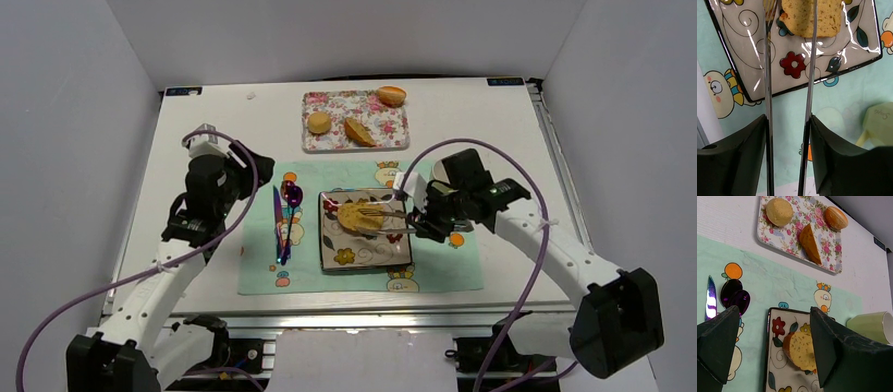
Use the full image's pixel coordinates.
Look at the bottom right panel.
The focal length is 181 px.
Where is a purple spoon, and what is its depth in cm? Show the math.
Pixel: (733, 297)
Edges: (732, 295), (748, 307)
Size in the image = √((748 - 732)² + (307 - 295)²) = 20 px
Real size ≈ 3.6 cm
Distance from the camera = focal length × real size / size in the image = 181 × 3.6 / 20 = 32.6 cm
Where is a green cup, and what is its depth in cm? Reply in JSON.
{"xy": [871, 326], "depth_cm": 45.9}
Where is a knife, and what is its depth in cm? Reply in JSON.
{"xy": [711, 298], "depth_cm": 31.1}
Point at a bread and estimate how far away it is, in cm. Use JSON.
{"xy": [802, 351], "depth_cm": 37.2}
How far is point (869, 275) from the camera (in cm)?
68.6
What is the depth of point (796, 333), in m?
0.372
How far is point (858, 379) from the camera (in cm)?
6.0
